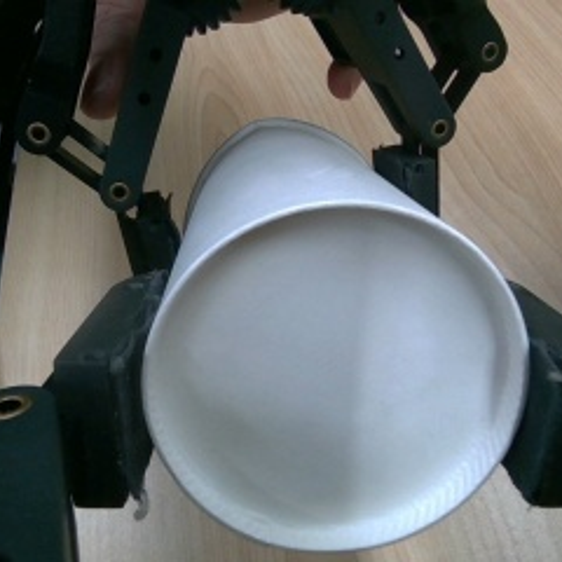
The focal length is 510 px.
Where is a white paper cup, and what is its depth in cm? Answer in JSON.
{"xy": [336, 354], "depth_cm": 7.4}
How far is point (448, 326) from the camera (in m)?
0.074
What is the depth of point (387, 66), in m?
0.128
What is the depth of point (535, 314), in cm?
8.2
